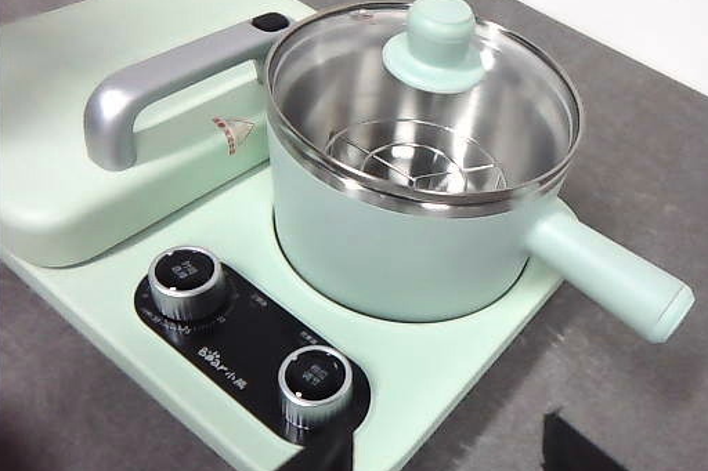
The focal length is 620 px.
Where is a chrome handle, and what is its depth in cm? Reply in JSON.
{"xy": [147, 98], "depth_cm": 30.6}
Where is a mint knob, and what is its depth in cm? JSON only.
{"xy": [426, 37], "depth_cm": 28.2}
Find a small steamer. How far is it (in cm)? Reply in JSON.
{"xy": [407, 242], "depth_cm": 28.3}
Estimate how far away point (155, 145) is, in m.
0.33
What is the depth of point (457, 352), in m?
0.33
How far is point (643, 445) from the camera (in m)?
0.37
